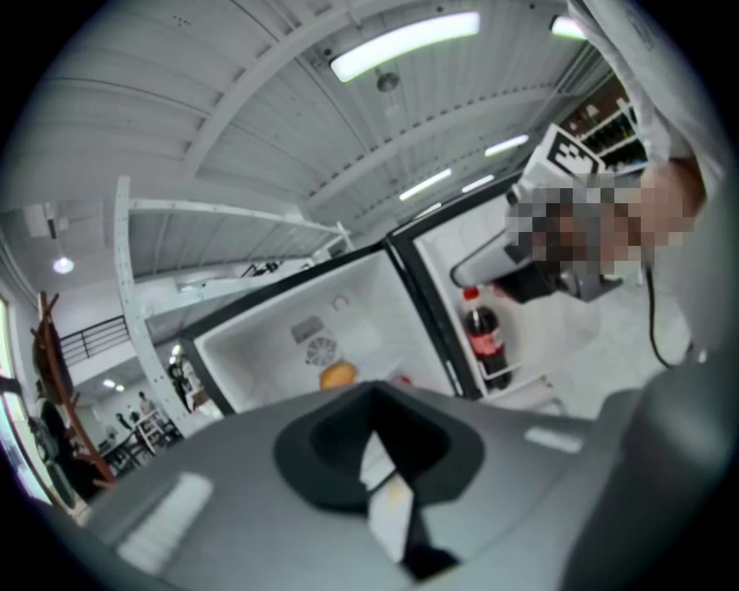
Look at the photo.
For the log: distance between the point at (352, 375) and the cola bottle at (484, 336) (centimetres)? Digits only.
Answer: 28.1
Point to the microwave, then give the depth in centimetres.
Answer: no microwave visible
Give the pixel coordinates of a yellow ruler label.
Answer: not in this picture
